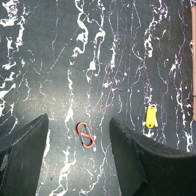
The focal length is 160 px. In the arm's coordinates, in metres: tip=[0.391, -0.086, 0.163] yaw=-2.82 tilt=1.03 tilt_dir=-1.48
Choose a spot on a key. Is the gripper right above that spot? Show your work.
Key: at (150, 116)
Spot straight below the gripper: (49, 118)
Offset right in the picture ≈ 0.226 m
Offset up in the picture ≈ 0.004 m
Picture right, in the arm's axes = (cos(yaw), sin(yaw)) = (cos(-2.82), sin(-2.82)) = (-0.949, -0.316)
Picture up, in the arm's axes = (-sin(yaw), cos(yaw)) = (0.316, -0.949)
Move = offset right · picture right + offset up · picture up = 0.226 · (-0.949, -0.316) + 0.004 · (0.316, -0.949) = (-0.213, -0.075) m
Target = tip + move = (0.391, -0.086) + (-0.213, -0.075) = (0.178, -0.161) m
Length of the move = √((-0.213)² + (-0.075)²) = 0.226 m
Lined up (within 0.02 m)? 0.226 ≥ 0.02, so no
